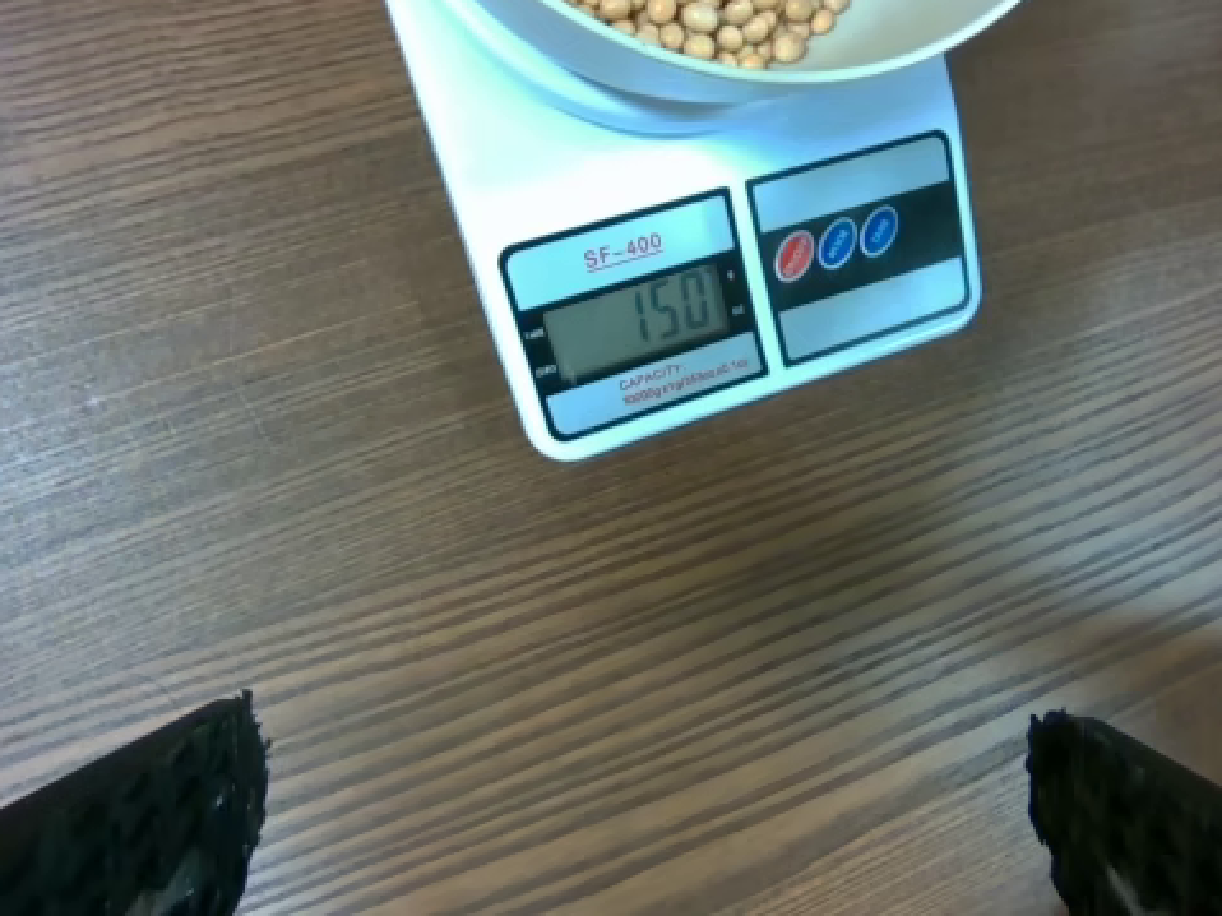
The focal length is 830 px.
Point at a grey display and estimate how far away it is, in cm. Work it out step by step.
Pixel: (641, 320)
Edges: (555, 349), (720, 296)
Apparent size = √((720 - 555)² + (349 - 296)²) = 173 px
Physical size ≈ 5.0 cm
Depth = focal length × physical size / apparent size = 830 × 5.0 / 173 = 24.0 cm
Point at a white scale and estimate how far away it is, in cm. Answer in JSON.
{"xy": [720, 261], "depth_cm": 23.6}
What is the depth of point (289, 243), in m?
0.22
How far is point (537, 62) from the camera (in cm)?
20.0
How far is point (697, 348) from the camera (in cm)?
24.0
